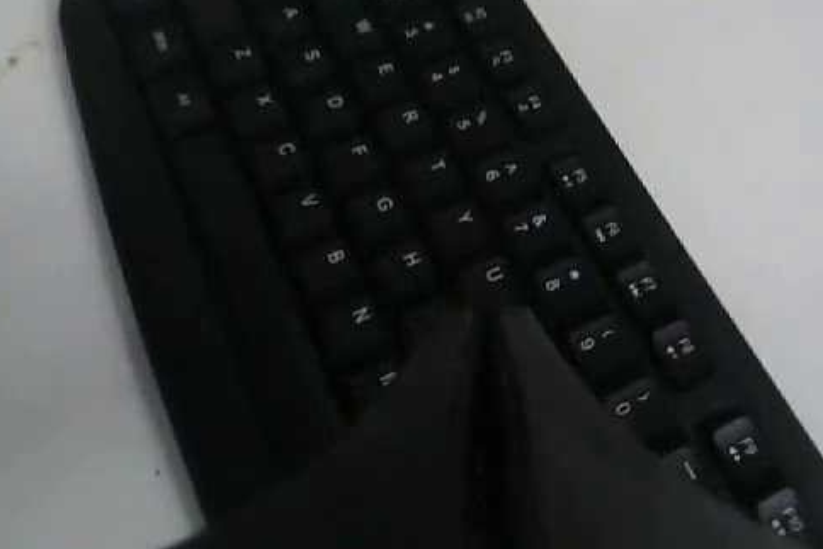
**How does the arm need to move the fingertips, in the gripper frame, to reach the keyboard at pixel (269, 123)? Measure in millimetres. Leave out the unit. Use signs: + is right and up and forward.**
-61, 1, 141

